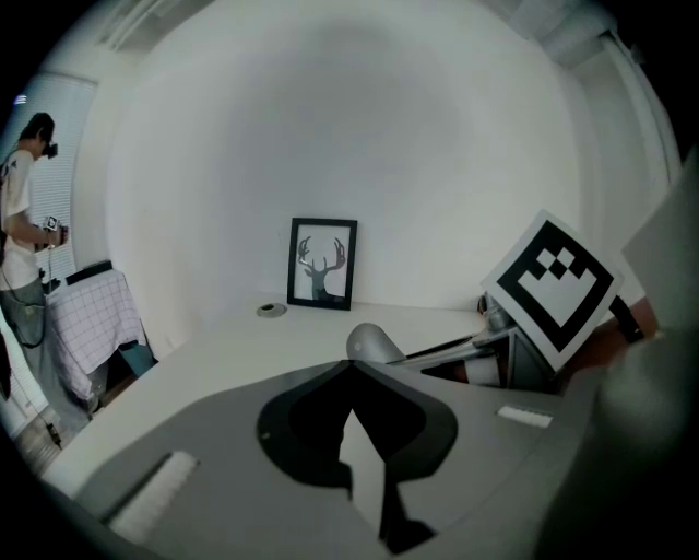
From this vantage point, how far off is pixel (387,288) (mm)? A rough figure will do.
399 millimeters
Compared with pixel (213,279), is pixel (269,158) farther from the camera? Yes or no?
no
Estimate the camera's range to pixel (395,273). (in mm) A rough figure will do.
388 millimeters
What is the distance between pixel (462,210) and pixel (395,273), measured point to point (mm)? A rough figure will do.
226 millimeters
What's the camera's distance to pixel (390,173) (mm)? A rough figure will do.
328 millimeters
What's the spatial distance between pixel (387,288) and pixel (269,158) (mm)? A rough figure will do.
446 millimeters
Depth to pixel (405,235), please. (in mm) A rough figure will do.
362 millimeters
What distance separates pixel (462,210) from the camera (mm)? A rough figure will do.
332 millimeters
